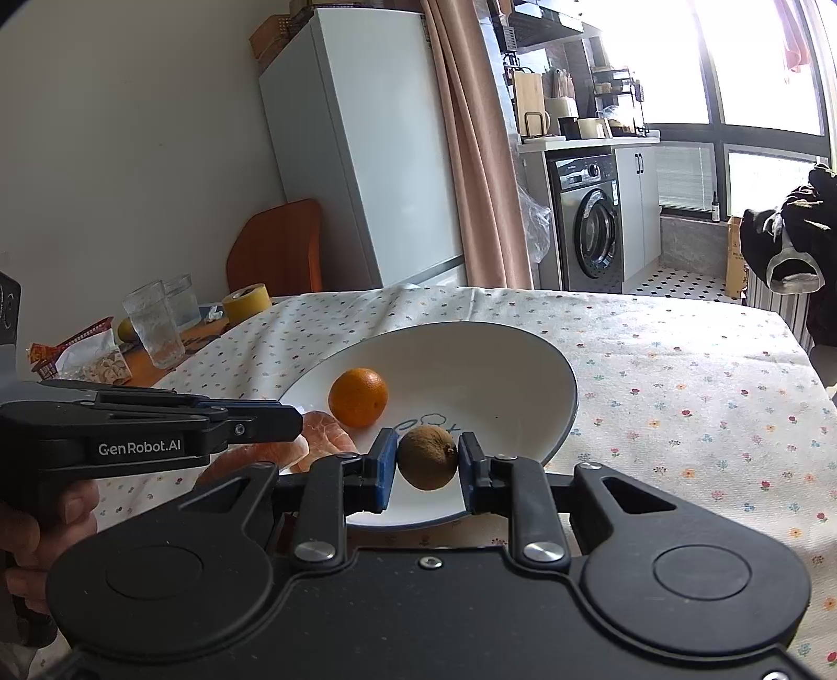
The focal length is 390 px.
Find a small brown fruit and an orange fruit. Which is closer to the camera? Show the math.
Small brown fruit: at (425, 454), depth ≈ 11.8 cm
Orange fruit: at (359, 395), depth ≈ 26.7 cm
Depths: 11.8 < 26.7
Answer: small brown fruit
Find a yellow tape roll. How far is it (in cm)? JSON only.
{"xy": [245, 303], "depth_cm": 56.9}
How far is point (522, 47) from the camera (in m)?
1.809
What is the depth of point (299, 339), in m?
0.479
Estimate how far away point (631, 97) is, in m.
1.961
